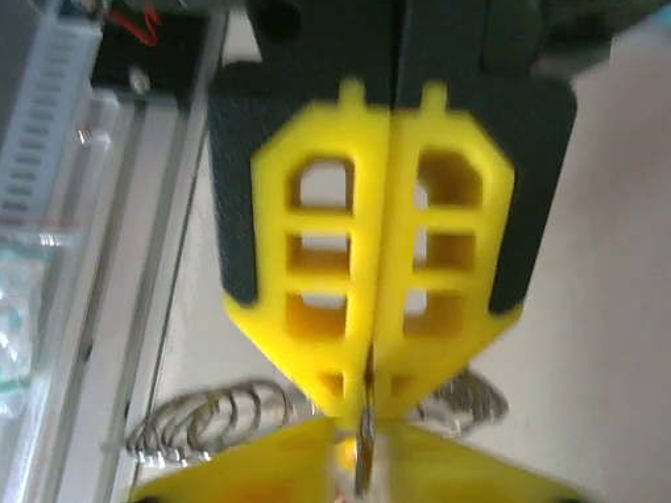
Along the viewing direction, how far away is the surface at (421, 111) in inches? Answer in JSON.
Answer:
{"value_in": 2.9}
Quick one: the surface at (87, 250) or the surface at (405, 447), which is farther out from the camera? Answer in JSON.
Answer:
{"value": "surface at (87, 250)"}
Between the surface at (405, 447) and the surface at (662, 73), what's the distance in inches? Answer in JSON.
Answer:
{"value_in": 15.7}
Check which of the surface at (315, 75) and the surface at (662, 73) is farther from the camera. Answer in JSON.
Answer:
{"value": "surface at (662, 73)"}
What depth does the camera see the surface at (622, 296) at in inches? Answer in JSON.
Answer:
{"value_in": 12.8}
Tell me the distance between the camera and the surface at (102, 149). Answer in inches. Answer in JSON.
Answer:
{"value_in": 13.8}
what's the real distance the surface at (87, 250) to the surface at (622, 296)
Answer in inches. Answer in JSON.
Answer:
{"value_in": 13.5}
